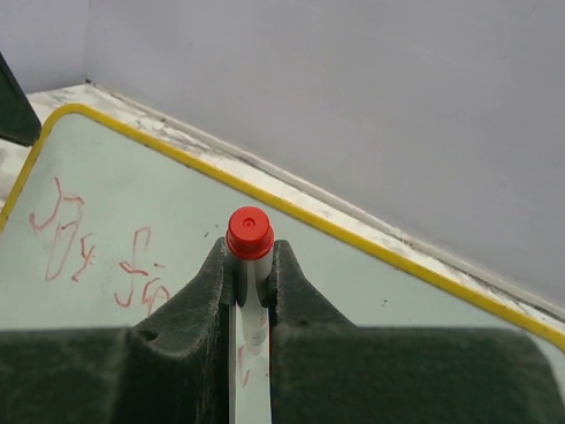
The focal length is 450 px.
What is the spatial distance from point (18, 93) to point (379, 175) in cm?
50.2

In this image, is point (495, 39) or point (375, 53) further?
point (375, 53)

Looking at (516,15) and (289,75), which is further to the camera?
(289,75)

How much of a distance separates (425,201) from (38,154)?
1.669 ft

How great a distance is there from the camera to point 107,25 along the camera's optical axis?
759 mm

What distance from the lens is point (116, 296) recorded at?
0.781ft

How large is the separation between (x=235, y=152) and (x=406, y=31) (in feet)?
1.038

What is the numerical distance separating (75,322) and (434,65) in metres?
0.506

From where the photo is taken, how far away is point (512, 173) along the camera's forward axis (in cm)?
57.0

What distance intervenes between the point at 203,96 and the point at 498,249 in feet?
1.638

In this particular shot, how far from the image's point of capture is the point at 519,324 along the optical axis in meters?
0.193

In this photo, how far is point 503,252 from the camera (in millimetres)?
613

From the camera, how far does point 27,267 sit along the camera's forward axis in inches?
9.86

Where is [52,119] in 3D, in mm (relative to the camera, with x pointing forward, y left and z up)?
(257, 134, 54)

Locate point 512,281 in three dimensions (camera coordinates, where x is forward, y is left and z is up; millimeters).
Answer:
(616, -313, -94)

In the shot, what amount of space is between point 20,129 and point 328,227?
170 millimetres

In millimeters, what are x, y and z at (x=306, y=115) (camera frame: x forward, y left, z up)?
(663, -36, 142)

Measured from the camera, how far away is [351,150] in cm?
65.3

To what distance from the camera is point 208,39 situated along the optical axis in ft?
2.253

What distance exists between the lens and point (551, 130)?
1.752 ft

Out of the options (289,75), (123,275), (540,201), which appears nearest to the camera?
(123,275)

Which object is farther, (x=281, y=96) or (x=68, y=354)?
(x=281, y=96)

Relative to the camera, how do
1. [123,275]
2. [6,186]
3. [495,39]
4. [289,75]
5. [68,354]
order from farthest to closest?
[289,75]
[495,39]
[6,186]
[123,275]
[68,354]
